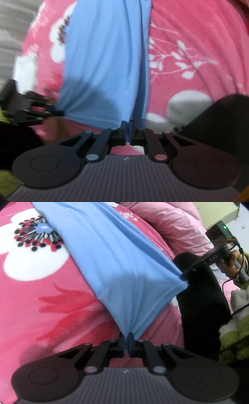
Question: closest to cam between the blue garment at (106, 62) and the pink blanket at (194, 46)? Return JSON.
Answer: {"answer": "pink blanket"}

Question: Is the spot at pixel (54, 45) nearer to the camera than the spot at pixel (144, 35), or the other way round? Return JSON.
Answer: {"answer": "spot at pixel (144, 35)"}

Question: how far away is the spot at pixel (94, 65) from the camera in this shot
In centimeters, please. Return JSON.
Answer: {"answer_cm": 21.5}

